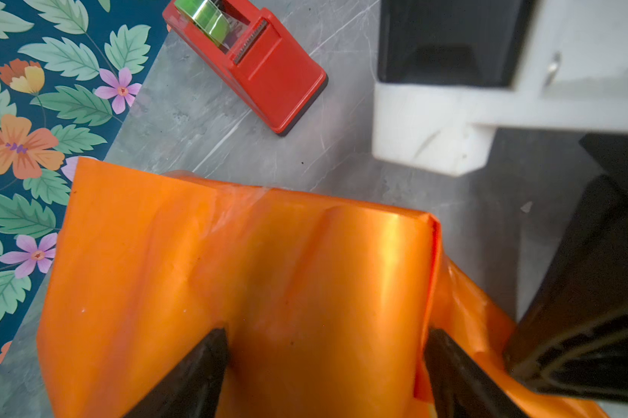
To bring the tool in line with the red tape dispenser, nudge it left.
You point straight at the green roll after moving 4 inches to the left and 5 inches up.
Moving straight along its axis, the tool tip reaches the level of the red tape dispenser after 5 inches.
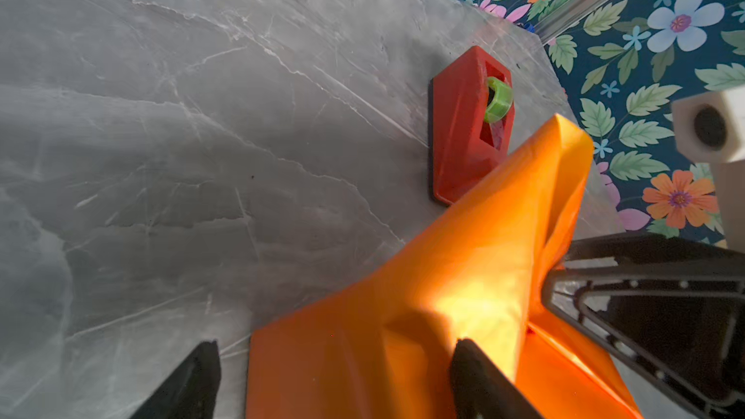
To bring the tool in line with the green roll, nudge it right.
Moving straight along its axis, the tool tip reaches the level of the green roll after 10 inches.
